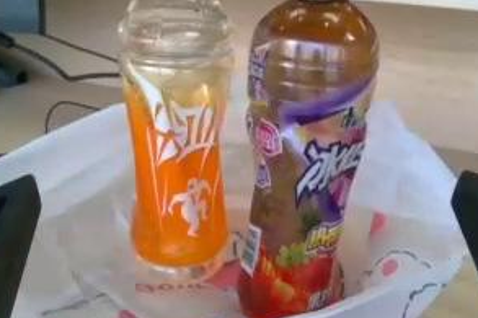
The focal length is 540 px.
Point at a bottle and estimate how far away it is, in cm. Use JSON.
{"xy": [175, 30], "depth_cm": 28.6}
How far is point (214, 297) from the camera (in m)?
0.365
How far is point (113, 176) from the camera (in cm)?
44.1
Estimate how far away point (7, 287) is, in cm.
10.3
